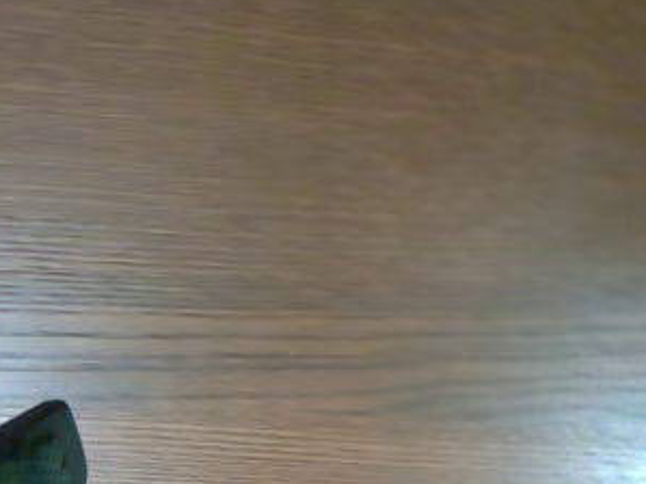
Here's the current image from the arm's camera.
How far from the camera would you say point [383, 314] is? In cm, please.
21.9
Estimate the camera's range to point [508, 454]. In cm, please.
23.2
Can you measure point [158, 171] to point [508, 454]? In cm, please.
14.3
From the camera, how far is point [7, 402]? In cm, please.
23.6
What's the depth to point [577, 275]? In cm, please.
21.1
